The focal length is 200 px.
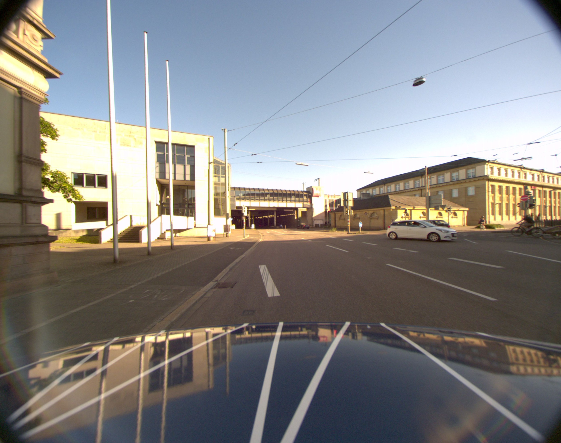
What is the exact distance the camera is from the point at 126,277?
5.82 meters

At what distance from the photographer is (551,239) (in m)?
13.1

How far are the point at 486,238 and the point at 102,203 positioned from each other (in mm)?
33959

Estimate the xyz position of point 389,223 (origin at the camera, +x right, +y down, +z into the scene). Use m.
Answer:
(17.03, -0.06, 31.18)

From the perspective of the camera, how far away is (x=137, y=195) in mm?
19834

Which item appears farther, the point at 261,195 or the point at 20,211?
the point at 261,195

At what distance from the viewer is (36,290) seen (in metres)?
4.27

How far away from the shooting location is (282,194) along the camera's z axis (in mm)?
53200

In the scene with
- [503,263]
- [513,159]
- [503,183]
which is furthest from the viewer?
[503,183]

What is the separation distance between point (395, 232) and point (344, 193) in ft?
36.0

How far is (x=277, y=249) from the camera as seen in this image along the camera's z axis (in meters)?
12.0

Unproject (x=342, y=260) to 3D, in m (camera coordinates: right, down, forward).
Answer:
(2.51, 1.51, 8.16)

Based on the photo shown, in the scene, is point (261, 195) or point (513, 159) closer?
point (513, 159)

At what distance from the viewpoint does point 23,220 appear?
416 centimetres

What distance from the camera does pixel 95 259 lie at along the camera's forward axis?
30.0 feet

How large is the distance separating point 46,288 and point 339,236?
1887cm

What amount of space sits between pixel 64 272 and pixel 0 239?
3405 millimetres

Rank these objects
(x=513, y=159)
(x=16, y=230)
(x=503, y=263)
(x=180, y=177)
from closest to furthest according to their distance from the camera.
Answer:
1. (x=16, y=230)
2. (x=503, y=263)
3. (x=180, y=177)
4. (x=513, y=159)

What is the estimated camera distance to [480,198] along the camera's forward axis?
40.9 meters

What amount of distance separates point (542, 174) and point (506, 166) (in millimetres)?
18195

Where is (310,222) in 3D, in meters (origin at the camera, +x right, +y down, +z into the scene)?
(8.12, -0.33, 54.78)

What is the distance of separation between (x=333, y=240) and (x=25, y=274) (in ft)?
51.4

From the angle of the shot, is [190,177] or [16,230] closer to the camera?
[16,230]
